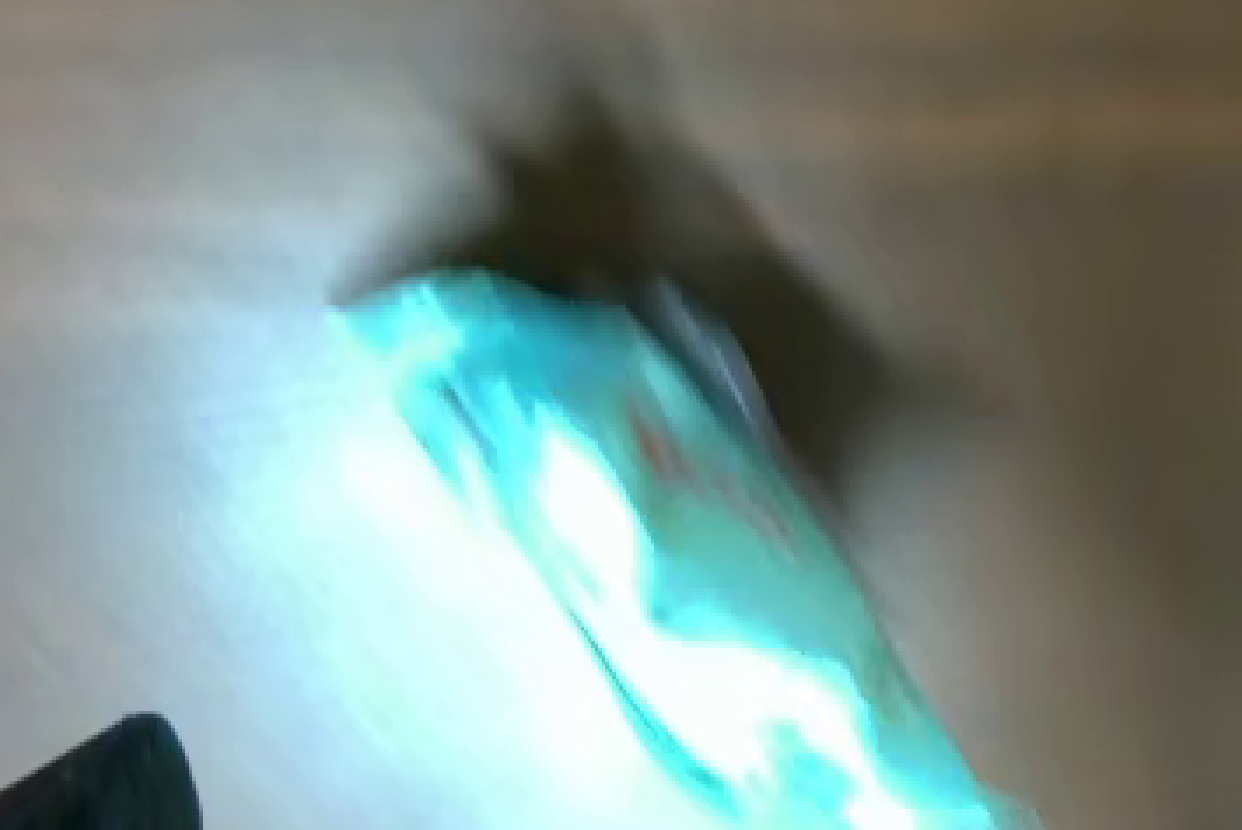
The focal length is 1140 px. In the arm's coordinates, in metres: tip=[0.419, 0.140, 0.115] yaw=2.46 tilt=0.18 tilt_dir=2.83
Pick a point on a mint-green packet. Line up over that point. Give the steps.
Mint-green packet: at (624, 516)
Spot straight below the gripper: (621, 321)
Error right in the picture ≈ -0.004 m
Error up in the picture ≈ -0.012 m
Picture right, in the arm's axes = (cos(yaw), sin(yaw)) = (cos(2.46), sin(2.46)) = (-0.777, 0.630)
Picture up, in the arm's axes = (-sin(yaw), cos(yaw)) = (-0.630, -0.777)
Move = error right * picture right + error up * picture up = -0.004 * (-0.777, 0.630) + (-0.012) * (-0.630, -0.777) = (0.011, 0.007) m
Goal = tip + move = (0.419, 0.140) + (0.011, 0.007) = (0.430, 0.147) m
Distance to move = sqrt(0.011^2 + 0.007^2) = 0.013 m
Lined up to begin with (within 0.02 m)? 0.013 < 0.02, so yes
